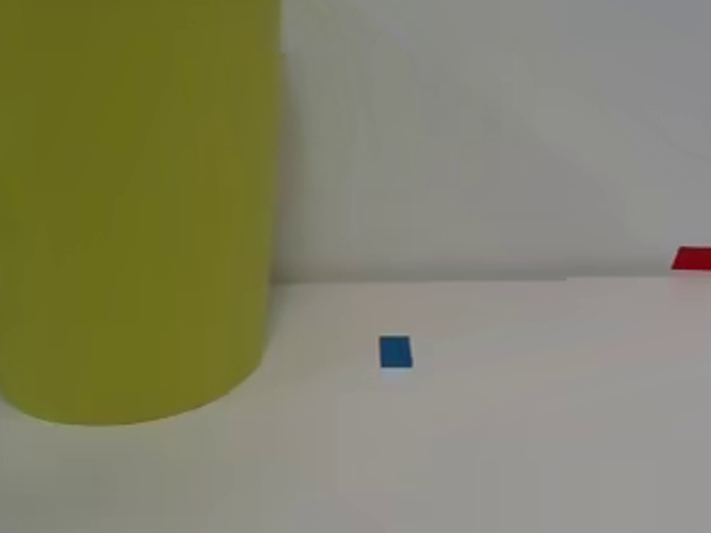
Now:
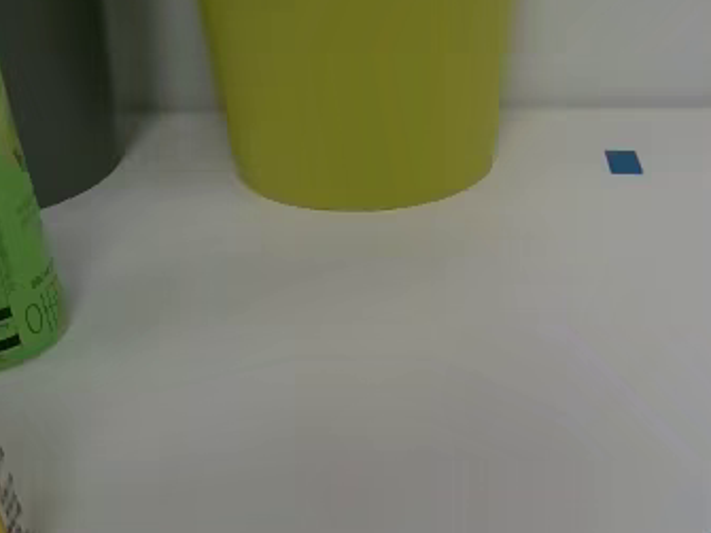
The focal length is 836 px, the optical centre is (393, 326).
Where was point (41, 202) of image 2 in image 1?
out of view
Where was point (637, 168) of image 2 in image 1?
[408, 359]
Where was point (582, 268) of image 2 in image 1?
[342, 490]
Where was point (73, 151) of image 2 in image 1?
out of view
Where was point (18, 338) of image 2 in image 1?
out of view
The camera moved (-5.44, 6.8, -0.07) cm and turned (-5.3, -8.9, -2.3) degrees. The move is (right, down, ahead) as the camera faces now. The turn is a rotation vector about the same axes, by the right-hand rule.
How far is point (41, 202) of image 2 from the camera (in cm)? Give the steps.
In image 1: out of view, so can't triangulate
Depth by eye ≈ 47.3 cm
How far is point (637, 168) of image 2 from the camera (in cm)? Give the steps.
In image 1: (408, 359)
Lens distortion: small
With the camera's turn undone = (408, 359) rotated by (5.3, 8.9, 2.3) degrees = (540, 285)
Parallax in y = 285 - 168 = 117 px
Pixels from centre = 285 - 326 = -41 px
Depth = (focal length * move down - pixels from centre * move ahead) / parallax = (836 * 6.8 - (-41) * (-0.07)) / 117 = (5684.8 - 2.87) / 117 = 5681.93 / 117 = 48.6 cm
